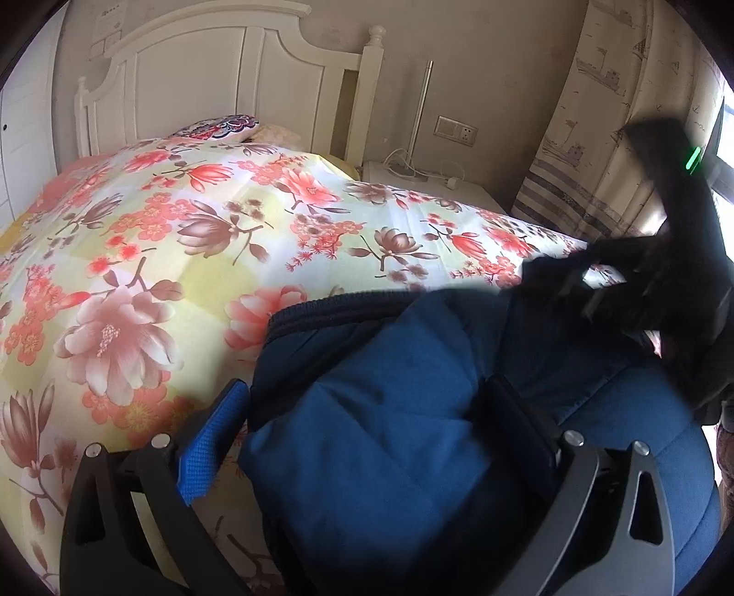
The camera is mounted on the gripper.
Operator: Find the real distance, not the image one, between the surface at column 340, row 424 and the blue padded jacket @ column 412, row 412. Measure in m. Answer 'n/a' if you can't see it.
Robot: about 0.026m
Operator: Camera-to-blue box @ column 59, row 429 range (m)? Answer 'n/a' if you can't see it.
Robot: n/a
Operator: How far is the white headboard @ column 220, row 78 from me, looking through this camera (m)? Answer 'n/a' if you can't see it.
Robot: about 0.686m
Operator: What distance is the surface at column 170, row 426 from the camera at (m)?
Robot: about 0.106m
Operator: How far apart, point to point, are the surface at column 532, row 90 and the floral bed cover @ column 207, row 229 (m)? Answer 'n/a' if you can't see it.
Robot: about 1.234m
